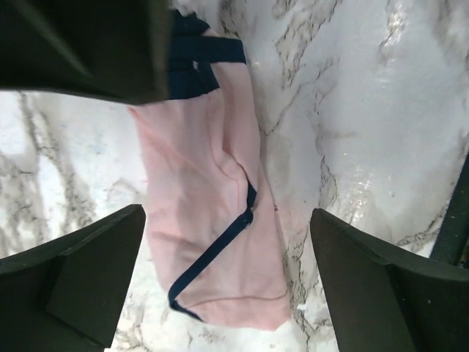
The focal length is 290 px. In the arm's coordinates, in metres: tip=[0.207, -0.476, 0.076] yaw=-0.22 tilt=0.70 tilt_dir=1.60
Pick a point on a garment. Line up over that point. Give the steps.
Garment: pixel (214, 237)
Where the gripper would land: (238, 196)
Error right in the image ~ -0.018 m
Error up in the image ~ -0.033 m
Image right, in the arm's axes = (cos(yaw), sin(yaw)) = (cos(-0.22), sin(-0.22)) = (0.976, -0.218)
Image up, in the arm's axes = (-sin(yaw), cos(yaw)) = (0.218, 0.976)
Move = error right * image right + error up * image up = -0.018 * (0.976, -0.218) + (-0.033) * (0.218, 0.976) = (-0.025, -0.028) m
Goal = tip + move = (0.207, -0.476) + (-0.025, -0.028) = (0.182, -0.504) m
Length of the move = sqrt((-0.025)**2 + (-0.028)**2) = 0.038 m
Lined up already (within 0.02 m)? 0.038 >= 0.02, so no
